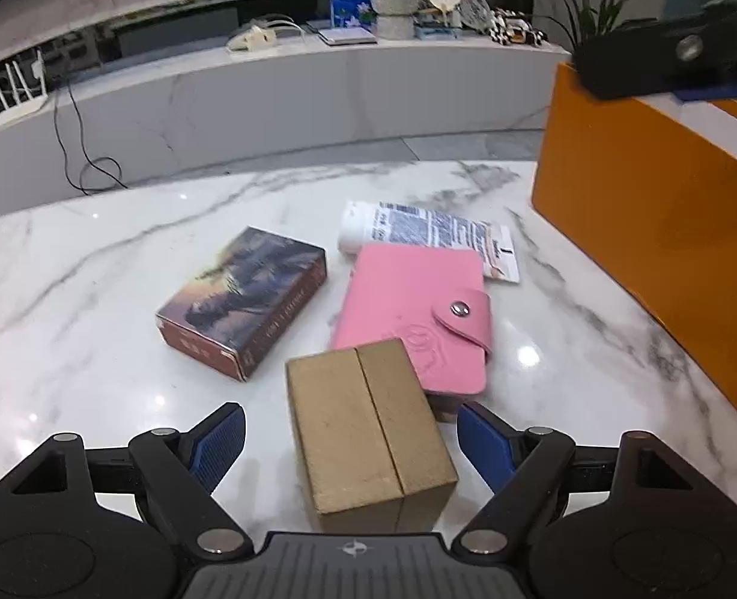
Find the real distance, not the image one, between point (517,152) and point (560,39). Around 60.5 cm.
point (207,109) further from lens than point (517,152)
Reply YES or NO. NO.
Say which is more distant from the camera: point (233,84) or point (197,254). Point (233,84).
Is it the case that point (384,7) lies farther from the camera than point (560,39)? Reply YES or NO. NO.
